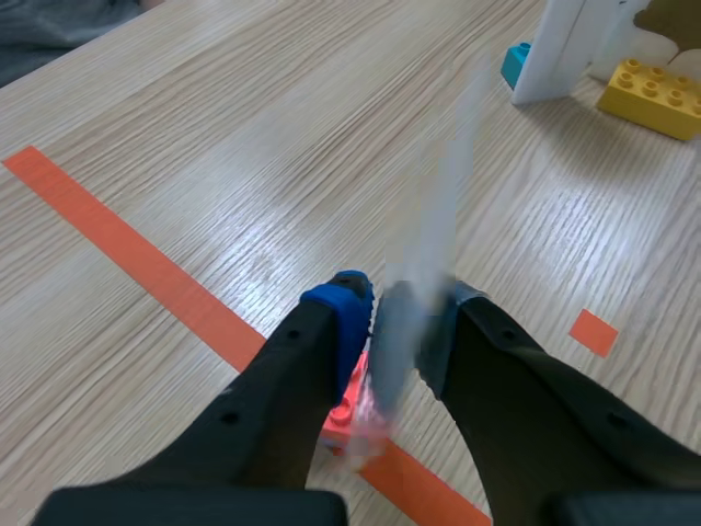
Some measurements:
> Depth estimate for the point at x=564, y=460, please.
2.7 inches
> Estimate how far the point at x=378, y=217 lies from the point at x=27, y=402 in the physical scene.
7.6 inches
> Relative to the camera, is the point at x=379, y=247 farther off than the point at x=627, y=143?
No
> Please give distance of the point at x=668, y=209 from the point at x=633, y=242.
1.6 inches
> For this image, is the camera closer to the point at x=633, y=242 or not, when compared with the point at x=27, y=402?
No
